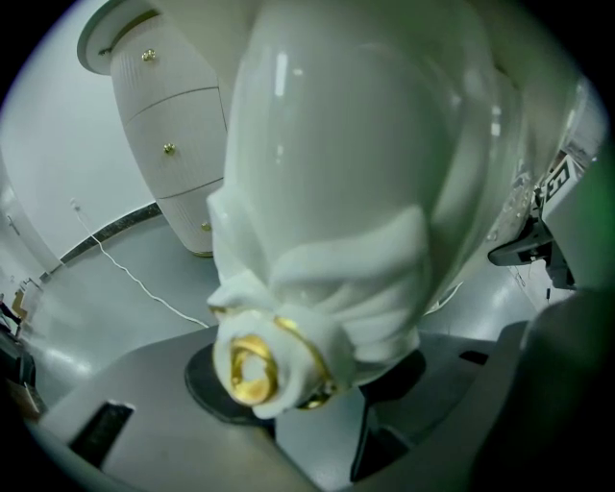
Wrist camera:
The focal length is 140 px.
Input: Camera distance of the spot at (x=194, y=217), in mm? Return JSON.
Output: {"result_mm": 348}
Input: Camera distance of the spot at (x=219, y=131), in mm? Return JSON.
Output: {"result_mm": 260}
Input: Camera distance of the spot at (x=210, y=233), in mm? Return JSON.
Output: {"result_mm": 392}
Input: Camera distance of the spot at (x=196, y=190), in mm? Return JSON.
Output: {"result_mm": 305}
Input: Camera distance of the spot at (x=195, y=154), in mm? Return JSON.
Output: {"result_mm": 251}
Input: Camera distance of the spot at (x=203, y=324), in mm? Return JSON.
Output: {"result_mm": 315}
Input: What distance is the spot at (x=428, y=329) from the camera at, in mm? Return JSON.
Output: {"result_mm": 290}
